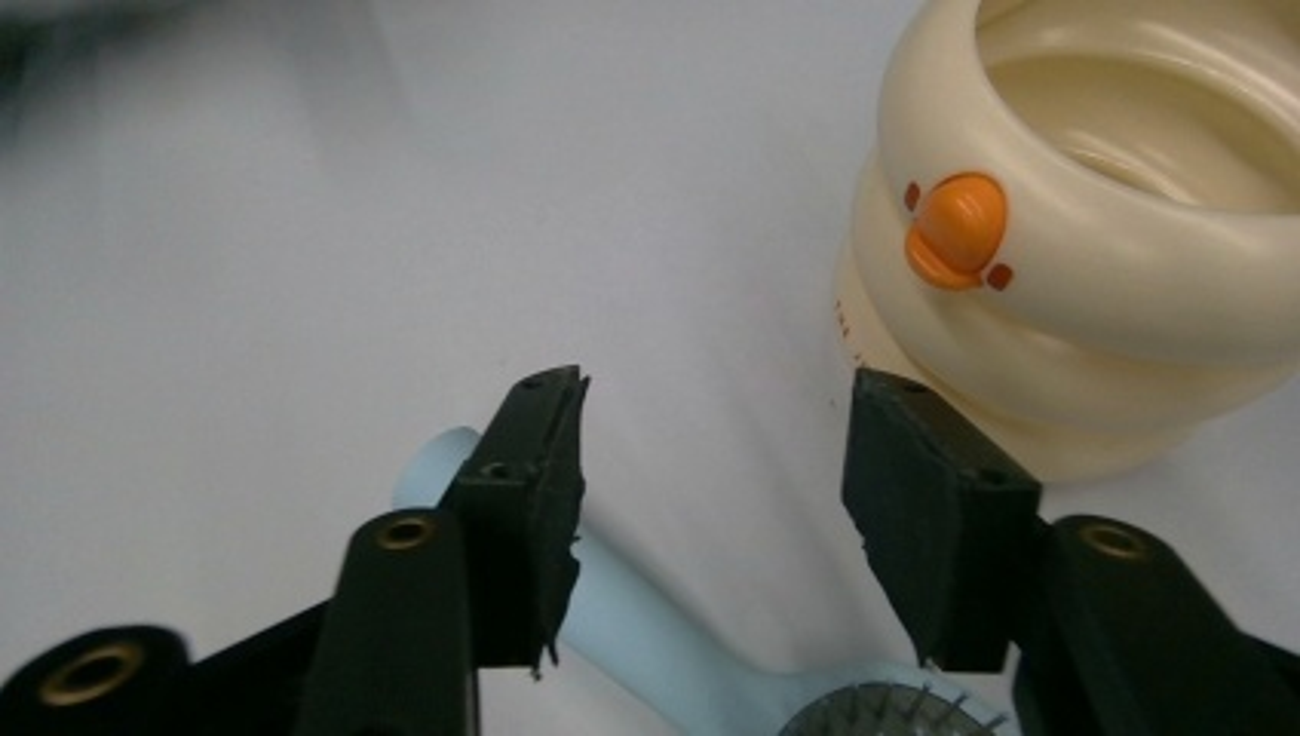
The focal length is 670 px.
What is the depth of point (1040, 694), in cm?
6.5
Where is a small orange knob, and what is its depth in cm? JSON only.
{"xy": [958, 225], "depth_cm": 11.6}
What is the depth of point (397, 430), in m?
0.21
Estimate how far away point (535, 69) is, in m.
0.28
